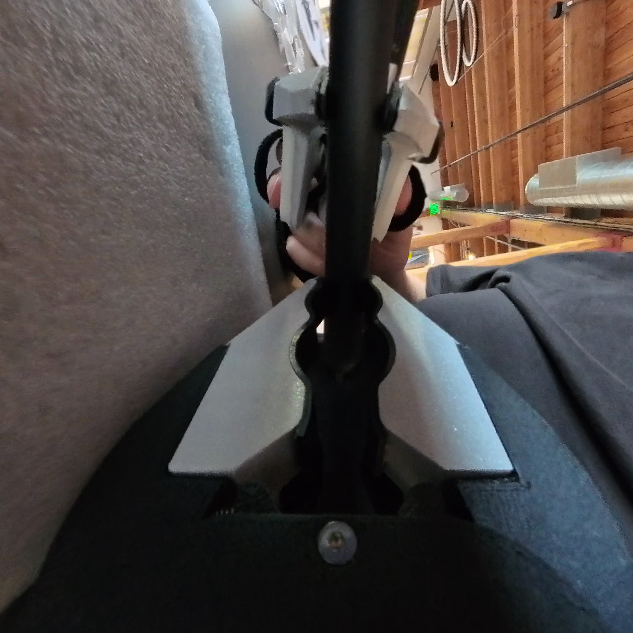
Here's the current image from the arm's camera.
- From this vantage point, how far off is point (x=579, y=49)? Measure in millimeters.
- 2910 millimeters
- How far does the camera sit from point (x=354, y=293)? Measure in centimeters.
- 12.3 centimeters
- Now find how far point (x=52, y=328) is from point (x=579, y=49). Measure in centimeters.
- 460.7 centimeters
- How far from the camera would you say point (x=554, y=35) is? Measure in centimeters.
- 359.8 centimeters
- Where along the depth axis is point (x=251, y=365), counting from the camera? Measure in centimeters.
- 9.1 centimeters
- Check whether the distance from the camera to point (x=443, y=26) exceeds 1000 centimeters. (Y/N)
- N
